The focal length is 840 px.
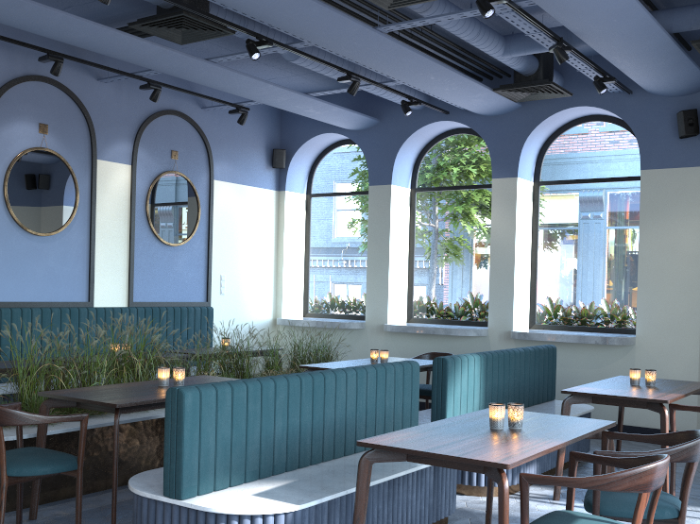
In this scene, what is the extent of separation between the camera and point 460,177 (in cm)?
1027

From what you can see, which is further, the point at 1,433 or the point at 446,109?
the point at 446,109

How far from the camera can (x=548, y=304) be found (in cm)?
961

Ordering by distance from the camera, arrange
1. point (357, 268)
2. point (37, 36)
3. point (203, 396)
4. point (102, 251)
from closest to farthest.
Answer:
point (203, 396)
point (37, 36)
point (102, 251)
point (357, 268)

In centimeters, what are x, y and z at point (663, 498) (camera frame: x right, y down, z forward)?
(146, 110, 395)

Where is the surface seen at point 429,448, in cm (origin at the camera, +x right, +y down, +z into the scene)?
(33, 78, 349)

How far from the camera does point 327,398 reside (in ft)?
15.1

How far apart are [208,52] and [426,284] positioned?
3818 mm

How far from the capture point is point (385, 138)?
10.3m

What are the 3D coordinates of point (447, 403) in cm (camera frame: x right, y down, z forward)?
(68, 99, 584)

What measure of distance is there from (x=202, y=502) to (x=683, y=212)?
6.35 m

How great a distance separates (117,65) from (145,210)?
1.55 m

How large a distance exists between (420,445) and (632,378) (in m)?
3.23

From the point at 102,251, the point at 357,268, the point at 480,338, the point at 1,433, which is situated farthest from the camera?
the point at 357,268

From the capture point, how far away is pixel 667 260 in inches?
333

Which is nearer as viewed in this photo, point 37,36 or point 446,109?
point 37,36

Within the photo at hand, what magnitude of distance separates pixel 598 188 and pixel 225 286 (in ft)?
14.7

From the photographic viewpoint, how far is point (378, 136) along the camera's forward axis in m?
10.3

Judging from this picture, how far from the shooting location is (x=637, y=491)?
3.17 m

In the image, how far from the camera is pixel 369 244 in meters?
10.3

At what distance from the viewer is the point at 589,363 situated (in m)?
8.82

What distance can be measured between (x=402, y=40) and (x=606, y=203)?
9.75 ft

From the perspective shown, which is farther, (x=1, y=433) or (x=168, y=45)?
(x=168, y=45)
